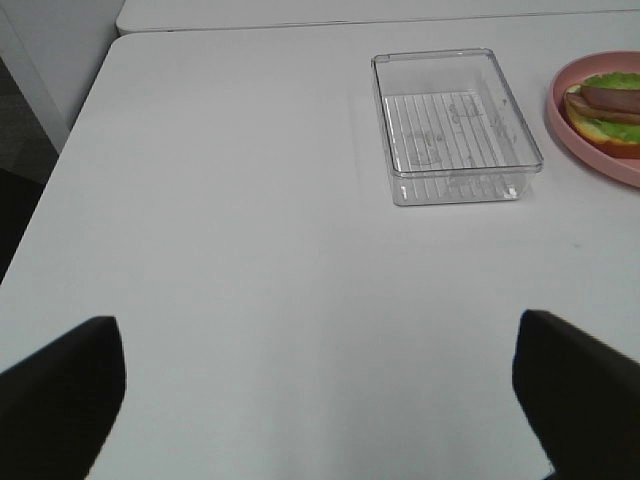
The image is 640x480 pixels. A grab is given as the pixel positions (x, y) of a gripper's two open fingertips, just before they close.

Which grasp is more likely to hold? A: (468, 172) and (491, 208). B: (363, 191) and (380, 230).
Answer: A

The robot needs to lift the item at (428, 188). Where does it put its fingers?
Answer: [[357, 133], [405, 132]]

